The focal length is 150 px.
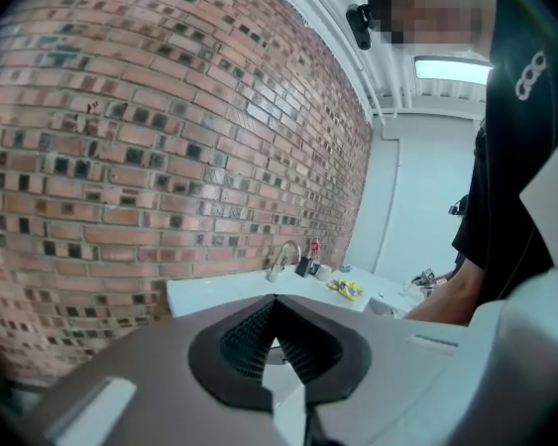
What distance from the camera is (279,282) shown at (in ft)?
2.635

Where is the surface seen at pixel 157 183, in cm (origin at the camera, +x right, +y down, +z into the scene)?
(-37.3, -12.1, 37.6)

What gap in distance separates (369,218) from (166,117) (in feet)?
6.512

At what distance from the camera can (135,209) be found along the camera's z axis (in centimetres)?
34.6

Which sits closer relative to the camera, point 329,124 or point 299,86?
point 299,86

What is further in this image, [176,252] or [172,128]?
[176,252]

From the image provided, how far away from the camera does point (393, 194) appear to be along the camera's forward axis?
1.480m

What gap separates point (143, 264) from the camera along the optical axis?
1.283ft

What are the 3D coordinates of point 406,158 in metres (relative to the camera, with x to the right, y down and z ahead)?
(1.512, -0.766, 1.385)

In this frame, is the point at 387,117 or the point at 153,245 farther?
the point at 387,117

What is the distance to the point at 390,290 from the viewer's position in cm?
105.8

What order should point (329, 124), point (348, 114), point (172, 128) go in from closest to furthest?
point (172, 128) < point (329, 124) < point (348, 114)

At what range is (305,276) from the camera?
3.155ft

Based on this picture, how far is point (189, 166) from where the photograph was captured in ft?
1.418

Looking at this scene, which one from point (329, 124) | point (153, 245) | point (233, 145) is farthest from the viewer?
point (329, 124)

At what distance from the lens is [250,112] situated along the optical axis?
20.48 inches

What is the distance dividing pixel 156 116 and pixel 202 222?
0.386 m

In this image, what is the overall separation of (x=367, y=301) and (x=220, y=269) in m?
0.871

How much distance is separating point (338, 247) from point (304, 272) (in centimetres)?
79.5

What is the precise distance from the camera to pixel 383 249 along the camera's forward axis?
1519mm

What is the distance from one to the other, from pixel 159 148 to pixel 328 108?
3.431 ft

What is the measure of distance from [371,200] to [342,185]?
0.704 metres

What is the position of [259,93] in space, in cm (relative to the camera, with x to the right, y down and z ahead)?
(-8.1, -55.0, 51.7)
